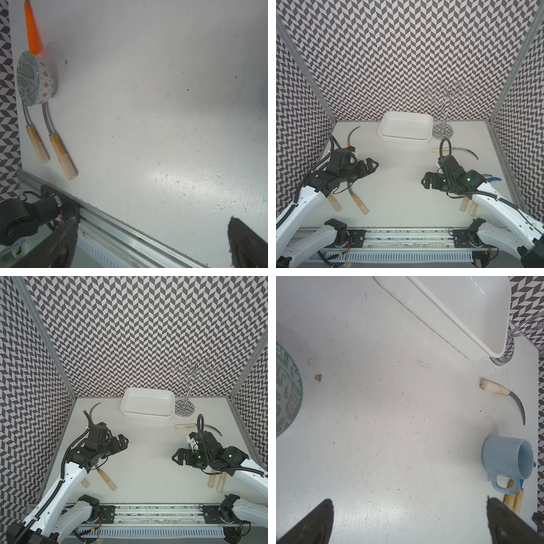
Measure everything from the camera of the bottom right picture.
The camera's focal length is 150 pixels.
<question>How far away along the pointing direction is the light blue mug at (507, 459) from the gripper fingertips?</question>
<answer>Roughly 22.8 cm</answer>
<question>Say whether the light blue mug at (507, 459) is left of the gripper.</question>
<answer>No</answer>
